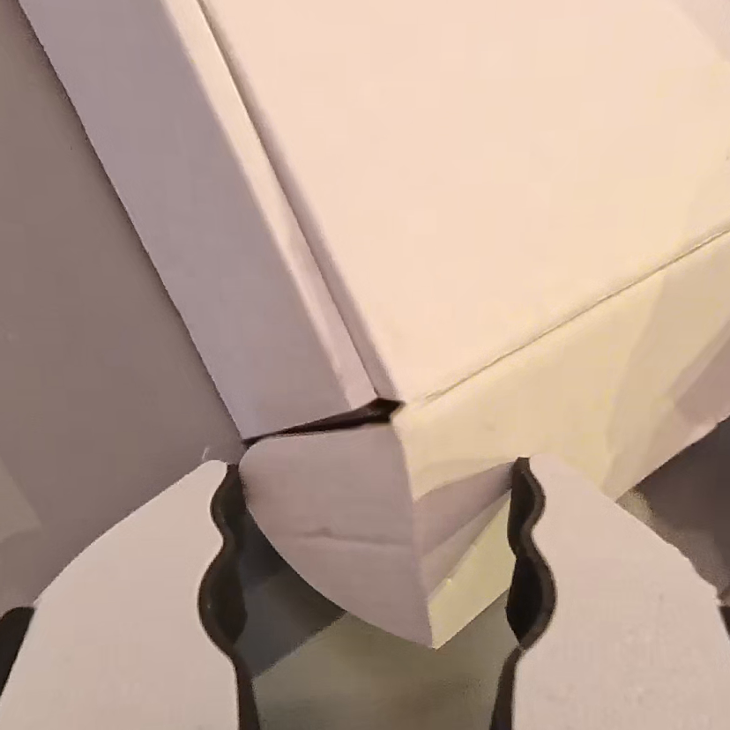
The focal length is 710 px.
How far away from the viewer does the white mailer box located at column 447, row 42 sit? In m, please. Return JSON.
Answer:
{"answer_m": 0.142}
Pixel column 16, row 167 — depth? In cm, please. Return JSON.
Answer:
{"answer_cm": 15.3}
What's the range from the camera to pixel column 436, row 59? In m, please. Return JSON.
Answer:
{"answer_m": 0.139}
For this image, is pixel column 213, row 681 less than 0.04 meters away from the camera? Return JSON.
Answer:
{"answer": false}
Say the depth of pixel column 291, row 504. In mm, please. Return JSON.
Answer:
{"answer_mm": 142}
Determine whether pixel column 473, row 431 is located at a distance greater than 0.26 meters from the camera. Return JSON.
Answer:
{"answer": false}
